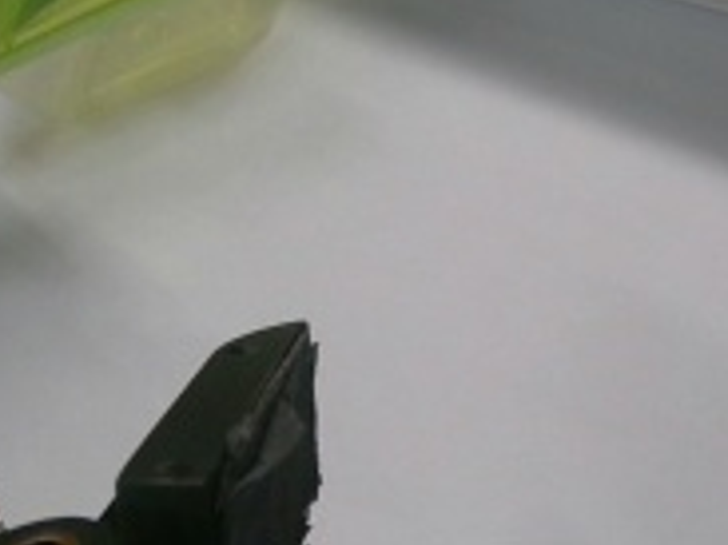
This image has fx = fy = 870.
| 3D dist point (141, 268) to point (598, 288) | 0.182 m |
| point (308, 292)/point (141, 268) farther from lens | Point (141, 268) |
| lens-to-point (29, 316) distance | 0.355 m |
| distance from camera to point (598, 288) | 0.230 m |
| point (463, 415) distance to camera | 0.228 m |
